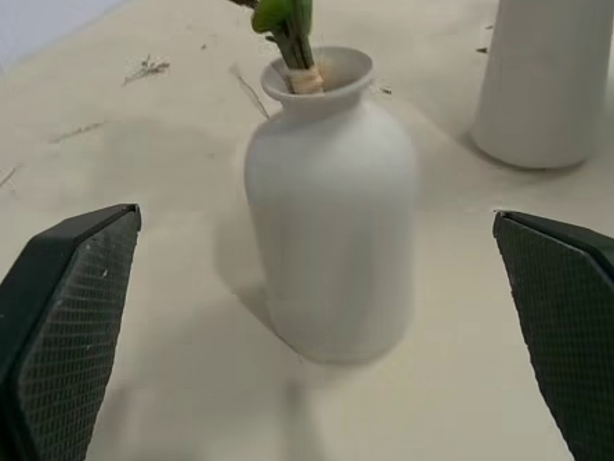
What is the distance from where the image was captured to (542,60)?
31.8 cm

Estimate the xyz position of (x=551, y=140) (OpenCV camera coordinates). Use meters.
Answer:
(0.150, -0.056, 0.340)

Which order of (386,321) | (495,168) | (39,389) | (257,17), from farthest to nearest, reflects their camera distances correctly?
(495,168) → (386,321) → (257,17) → (39,389)

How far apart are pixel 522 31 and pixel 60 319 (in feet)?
1.056

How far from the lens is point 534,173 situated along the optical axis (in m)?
0.356

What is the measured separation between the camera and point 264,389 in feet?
0.821

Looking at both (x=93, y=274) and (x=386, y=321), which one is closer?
(x=93, y=274)

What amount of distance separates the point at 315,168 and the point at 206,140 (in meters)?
0.246

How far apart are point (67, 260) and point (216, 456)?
0.587ft

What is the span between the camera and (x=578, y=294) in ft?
0.262

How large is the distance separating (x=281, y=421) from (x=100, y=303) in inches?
6.74

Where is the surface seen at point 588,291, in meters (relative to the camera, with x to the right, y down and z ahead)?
(0.039, 0.008, 0.078)

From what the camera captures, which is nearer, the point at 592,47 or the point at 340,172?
the point at 340,172

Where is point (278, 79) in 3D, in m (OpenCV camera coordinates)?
(-0.011, -0.058, 0.205)

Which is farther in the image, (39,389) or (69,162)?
(69,162)

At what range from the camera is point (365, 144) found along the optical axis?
202 millimetres

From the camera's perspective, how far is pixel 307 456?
22.4 cm

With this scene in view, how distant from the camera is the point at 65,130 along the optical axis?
47.6 cm

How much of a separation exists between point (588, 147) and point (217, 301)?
248 millimetres

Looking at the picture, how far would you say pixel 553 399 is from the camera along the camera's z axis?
0.089 meters

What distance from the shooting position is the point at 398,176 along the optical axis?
0.208 m

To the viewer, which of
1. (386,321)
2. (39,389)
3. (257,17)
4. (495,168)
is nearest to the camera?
(39,389)

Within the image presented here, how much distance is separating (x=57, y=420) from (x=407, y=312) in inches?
7.89
